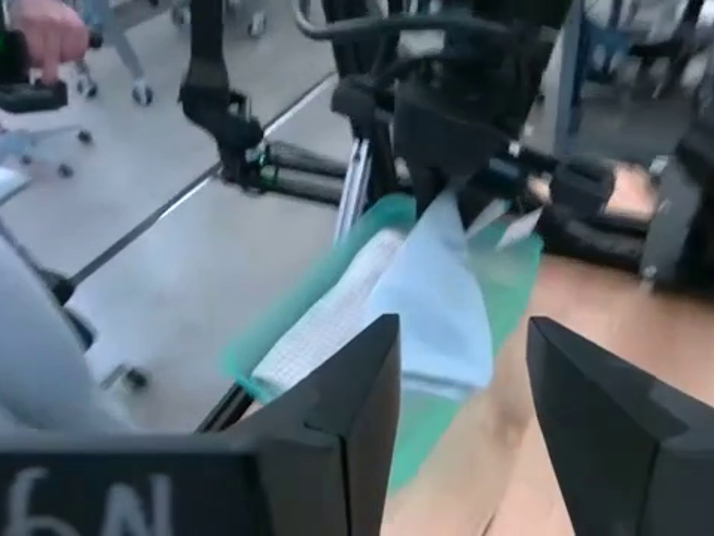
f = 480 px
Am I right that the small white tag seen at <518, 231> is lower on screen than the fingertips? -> No
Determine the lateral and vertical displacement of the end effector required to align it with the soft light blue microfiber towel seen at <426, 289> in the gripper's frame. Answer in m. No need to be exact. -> 0.01m left and 0.06m down
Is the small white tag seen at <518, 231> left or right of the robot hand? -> Right
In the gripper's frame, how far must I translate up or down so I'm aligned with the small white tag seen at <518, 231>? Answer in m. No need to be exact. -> 0.06m down
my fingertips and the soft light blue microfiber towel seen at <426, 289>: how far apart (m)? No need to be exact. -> About 0.20m
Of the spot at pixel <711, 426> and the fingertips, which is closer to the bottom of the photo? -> The spot at pixel <711, 426>
